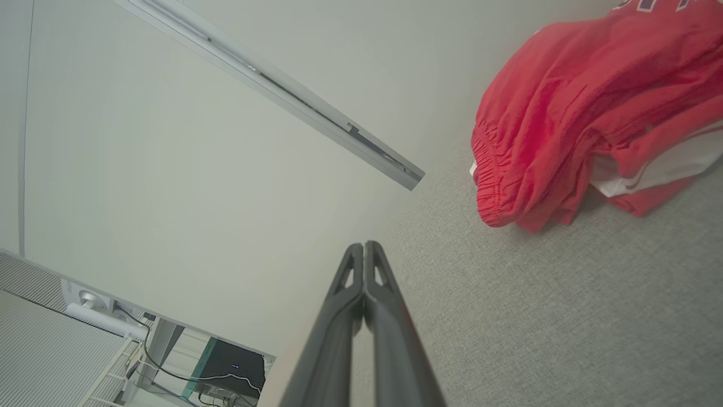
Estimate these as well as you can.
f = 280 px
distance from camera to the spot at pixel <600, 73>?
16.1 centimeters.
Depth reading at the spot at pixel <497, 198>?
21.3 centimeters.
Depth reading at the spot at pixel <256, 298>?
102.2 centimeters.
